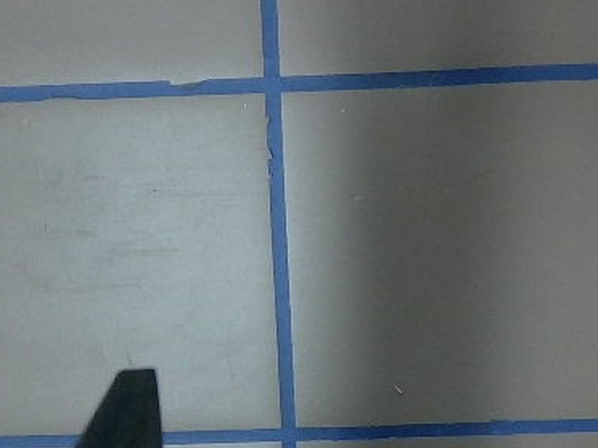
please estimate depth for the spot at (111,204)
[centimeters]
48.9 centimeters from the camera.
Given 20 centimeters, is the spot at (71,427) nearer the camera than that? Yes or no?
no
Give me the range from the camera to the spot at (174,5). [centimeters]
I'd estimate 45.6 centimeters.
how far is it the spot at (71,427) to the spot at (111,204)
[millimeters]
162 millimeters or so.
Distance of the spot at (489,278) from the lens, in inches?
Somewhere near 19.1 inches.
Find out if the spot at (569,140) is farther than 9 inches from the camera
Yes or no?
yes
